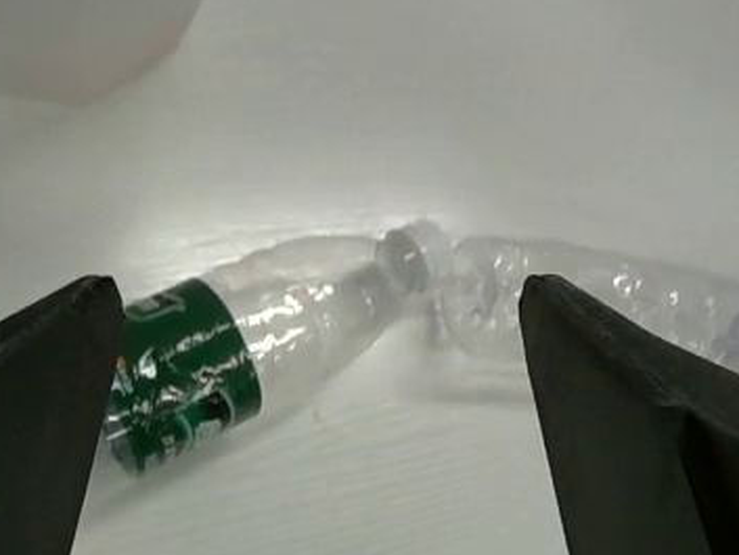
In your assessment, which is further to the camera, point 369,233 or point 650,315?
point 650,315

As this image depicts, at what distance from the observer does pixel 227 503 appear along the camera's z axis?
1.176 feet

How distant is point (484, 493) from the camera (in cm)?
40.5

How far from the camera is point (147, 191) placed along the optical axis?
38.6 cm

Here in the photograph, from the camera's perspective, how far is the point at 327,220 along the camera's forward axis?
0.417 metres

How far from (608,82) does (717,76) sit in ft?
0.325

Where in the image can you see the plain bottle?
[608,294]

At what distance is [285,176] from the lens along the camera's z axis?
41.5 cm

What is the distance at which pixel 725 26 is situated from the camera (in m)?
0.587

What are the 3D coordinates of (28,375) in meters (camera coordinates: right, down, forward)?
(-0.045, 0.013, 0.108)

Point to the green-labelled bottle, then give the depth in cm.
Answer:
(222,346), 31.3 cm

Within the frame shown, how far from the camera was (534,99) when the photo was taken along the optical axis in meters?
0.495

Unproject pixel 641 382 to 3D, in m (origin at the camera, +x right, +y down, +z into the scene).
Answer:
(0.031, 0.012, 0.095)

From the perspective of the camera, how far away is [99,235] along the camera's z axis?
1.217 feet

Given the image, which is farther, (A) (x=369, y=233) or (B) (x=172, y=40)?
(A) (x=369, y=233)

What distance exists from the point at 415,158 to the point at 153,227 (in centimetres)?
15.0

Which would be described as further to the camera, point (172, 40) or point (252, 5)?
point (252, 5)

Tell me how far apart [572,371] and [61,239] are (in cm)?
29.7
